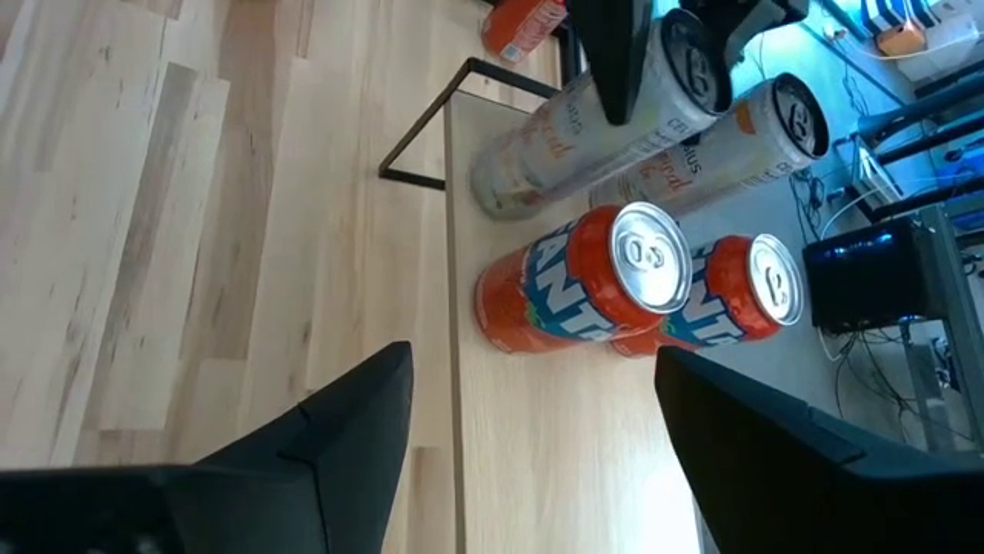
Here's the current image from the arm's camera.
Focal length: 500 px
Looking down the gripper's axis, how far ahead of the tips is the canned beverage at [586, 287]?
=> About 114 mm
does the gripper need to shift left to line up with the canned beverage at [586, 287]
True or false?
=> False
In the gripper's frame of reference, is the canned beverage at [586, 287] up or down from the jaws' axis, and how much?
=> 28 mm down
